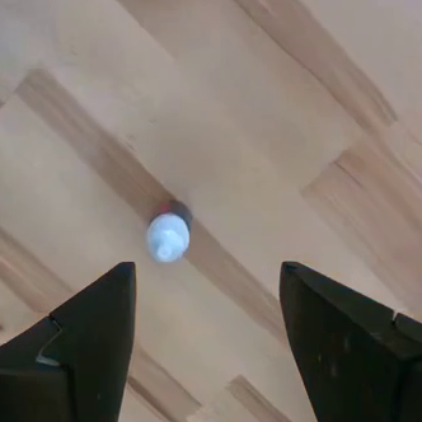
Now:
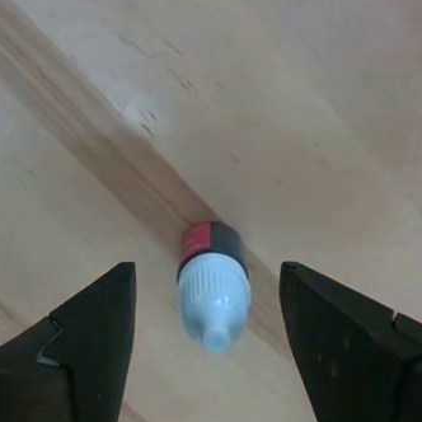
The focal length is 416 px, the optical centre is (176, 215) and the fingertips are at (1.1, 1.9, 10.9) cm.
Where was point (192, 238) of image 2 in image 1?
[157, 209]
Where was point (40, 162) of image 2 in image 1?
[66, 168]
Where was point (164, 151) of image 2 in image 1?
[140, 159]
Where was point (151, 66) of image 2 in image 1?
[131, 109]
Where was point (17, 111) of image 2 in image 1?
[52, 137]
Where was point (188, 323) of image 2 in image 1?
[148, 248]
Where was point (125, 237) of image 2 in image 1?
[116, 211]
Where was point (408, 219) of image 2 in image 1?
[292, 196]
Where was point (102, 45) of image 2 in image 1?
[102, 97]
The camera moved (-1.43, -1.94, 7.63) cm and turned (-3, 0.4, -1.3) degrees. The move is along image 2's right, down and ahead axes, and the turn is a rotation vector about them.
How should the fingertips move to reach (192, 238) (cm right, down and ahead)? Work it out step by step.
Same point in image 1: (157, 209)
Lens distortion: small
With the camera's turn undone = (157, 209) rotated by (3, -0.4, 1.3) degrees = (154, 187)
Disparity in y = 187 - 238 = -51 px
Pixels from centre = 187 - 215 = -28 px
Depth = (focal length * move down - pixels from centre * move ahead) / disparity = (416 * (-1.94) - (-28) * 7.63) / (-51) = (-807.04 - (-213.64)) / (-51) = -593.4 / (-51) = 11.6 cm
Right of the camera = (x - centre x) * depth / focal length = (192 - 176) * 11.6 / 416 = 0.4 cm
Down from the camera = (y - centre y) * depth / focal length = (238 - 215) * 11.6 / 416 = 0.6 cm
Offset = (right, down, depth) - fingertips = (0.4, 0.6, 11.6) - (1.1, 1.9, 10.9) = (-0.7, -1.3, 0.7) cm
Between the fingers? maybe
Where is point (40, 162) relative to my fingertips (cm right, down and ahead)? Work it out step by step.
Same point in image 1: (66, 168)
Lens distortion: small
With the camera's turn undone = (66, 168) rotated by (3, -0.4, 1.3) degrees = (63, 143)
Disparity in x = 63 - 40 = 23 px
Pixels from centre = 63 - 176 = -113 px
Depth = (focal length * move right - pixels from centre * move ahead) / disparity = (416 * (-1.43) - (-113) * 7.63) / 23 = (-594.88 - (-862.19)) / 23 = 267.31 / 23 = 11.6 cm
Right of the camera = (x - centre x) * depth / focal length = (40 - 176) * 11.6 / 416 = -3.8 cm
Down from the camera = (y - centre y) * depth / focal length = (162 - 215) * 11.6 / 416 = -1.5 cm
Offset = (right, down, depth) - fingertips = (-3.8, -1.5, 11.6) - (1.1, 1.9, 10.9) = (-4.9, -3.4, 0.7) cm
Between the fingers? no
